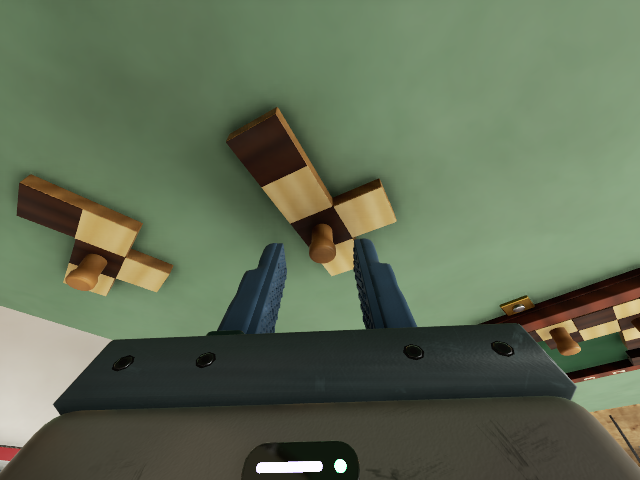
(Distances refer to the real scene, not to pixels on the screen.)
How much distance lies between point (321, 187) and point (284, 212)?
2.8 centimetres

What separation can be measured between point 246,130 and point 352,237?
90mm

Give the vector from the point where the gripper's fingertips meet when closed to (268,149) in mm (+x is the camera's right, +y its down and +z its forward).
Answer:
(-25, -54, -25)

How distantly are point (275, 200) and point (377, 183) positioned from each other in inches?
2.31

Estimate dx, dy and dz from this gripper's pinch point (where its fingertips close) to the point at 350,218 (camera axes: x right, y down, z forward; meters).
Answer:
(0.019, -0.022, 0.008)

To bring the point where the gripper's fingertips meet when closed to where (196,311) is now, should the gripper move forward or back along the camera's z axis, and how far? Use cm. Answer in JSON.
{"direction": "forward", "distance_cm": 9.6}

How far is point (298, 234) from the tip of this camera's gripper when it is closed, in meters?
0.035

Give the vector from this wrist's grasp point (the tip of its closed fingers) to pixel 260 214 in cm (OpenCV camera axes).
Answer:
(-3.8, -2.6, 1.6)

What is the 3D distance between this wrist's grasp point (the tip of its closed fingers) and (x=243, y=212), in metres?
0.057

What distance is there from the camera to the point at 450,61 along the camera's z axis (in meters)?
0.122

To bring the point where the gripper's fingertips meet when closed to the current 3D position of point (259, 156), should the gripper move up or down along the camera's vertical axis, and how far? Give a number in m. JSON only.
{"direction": "up", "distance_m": 0.051}

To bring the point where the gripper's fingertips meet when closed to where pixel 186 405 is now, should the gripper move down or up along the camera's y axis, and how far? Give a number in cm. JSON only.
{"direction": "down", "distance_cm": 2.6}

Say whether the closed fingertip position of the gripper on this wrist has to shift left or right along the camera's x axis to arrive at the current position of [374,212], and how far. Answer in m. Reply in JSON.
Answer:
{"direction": "right", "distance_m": 0.033}

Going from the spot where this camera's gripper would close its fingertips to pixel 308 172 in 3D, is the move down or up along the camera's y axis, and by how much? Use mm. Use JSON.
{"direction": "up", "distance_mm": 45}

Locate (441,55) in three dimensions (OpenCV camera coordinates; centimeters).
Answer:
(5.2, -7.8, 12.0)

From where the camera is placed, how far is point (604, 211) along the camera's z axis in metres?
0.182

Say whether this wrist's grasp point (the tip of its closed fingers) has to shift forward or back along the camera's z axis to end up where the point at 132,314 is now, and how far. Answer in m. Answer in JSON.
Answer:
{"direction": "forward", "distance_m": 0.098}

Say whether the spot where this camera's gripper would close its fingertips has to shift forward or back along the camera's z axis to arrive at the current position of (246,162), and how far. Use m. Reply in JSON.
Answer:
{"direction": "back", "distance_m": 0.020}

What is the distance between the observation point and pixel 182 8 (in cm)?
10.8

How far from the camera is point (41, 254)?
0.203 metres
